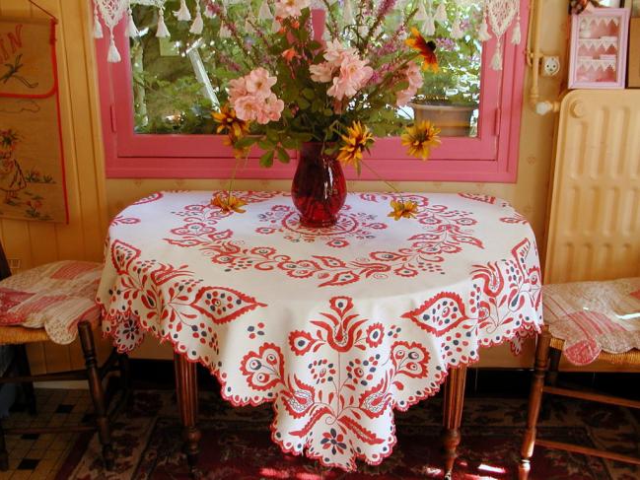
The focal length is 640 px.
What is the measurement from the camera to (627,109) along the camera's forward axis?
2.05m

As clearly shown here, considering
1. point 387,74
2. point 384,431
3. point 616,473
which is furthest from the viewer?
point 616,473

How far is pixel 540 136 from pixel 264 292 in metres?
1.29

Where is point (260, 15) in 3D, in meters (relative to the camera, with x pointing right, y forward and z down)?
(-0.18, 1.93, -0.68)

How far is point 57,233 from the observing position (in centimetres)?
233

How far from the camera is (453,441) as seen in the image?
1.72 m

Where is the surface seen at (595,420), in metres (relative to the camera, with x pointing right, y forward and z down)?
(0.97, 2.26, 0.64)

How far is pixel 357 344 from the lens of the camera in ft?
4.34

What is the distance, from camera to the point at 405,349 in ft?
4.54

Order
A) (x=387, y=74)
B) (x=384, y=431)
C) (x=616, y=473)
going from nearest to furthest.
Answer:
(x=384, y=431), (x=387, y=74), (x=616, y=473)

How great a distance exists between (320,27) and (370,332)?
1.20m

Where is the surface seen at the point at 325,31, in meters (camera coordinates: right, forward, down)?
(0.02, 2.08, -0.68)

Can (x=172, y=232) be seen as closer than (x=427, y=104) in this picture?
Yes

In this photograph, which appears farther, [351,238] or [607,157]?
[607,157]

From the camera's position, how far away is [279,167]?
2.25 meters

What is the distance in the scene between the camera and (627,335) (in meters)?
1.70

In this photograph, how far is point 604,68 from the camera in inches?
80.8

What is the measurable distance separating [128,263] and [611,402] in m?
1.38

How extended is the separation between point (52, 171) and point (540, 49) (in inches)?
67.2

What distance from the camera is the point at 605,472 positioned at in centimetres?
198

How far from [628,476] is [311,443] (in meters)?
1.16

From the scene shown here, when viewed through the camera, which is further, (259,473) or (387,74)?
(259,473)

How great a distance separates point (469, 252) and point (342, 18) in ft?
3.01
